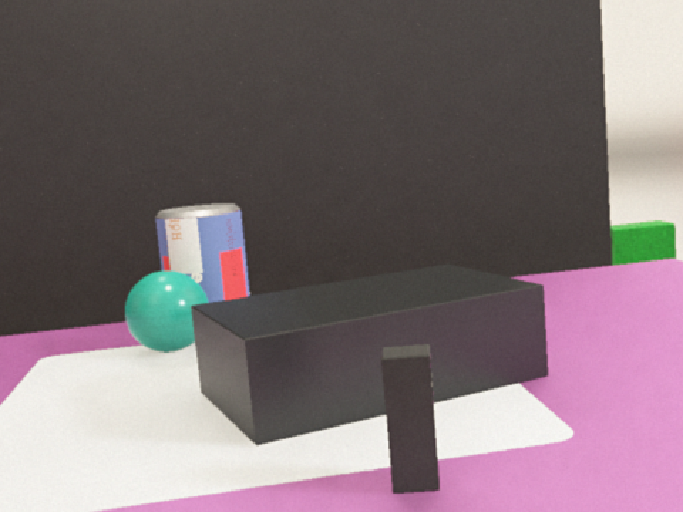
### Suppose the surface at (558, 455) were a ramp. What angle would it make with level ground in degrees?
0

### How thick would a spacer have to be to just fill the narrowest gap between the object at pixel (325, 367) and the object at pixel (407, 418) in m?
0.086

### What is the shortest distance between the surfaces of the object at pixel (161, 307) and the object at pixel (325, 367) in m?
0.107

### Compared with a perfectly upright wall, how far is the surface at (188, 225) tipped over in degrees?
1

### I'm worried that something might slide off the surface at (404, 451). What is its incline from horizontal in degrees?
90

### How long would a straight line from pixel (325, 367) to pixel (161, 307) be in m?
0.239

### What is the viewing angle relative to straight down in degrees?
82

